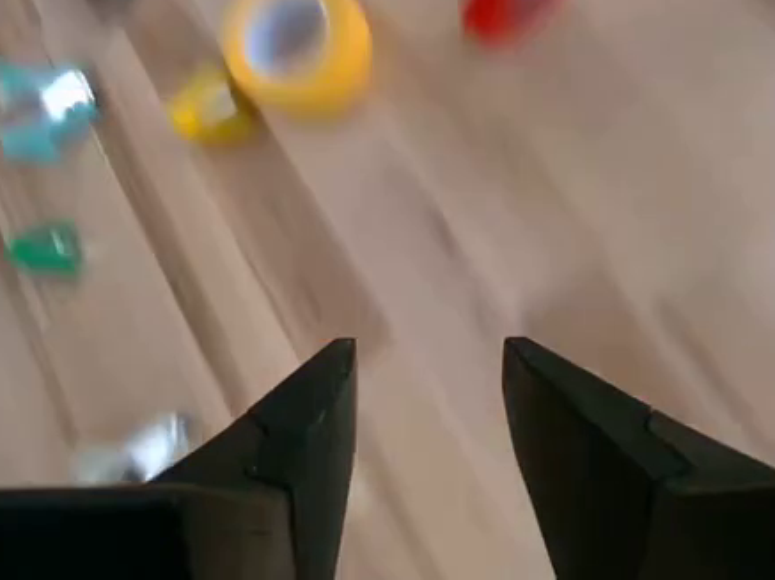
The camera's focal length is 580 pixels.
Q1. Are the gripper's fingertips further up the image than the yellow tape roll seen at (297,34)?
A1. No.

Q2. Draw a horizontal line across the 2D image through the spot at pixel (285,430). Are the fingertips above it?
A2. Yes.

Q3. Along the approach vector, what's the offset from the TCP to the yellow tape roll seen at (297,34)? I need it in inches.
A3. 7.5 in.

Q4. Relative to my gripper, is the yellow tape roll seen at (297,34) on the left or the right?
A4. Left.

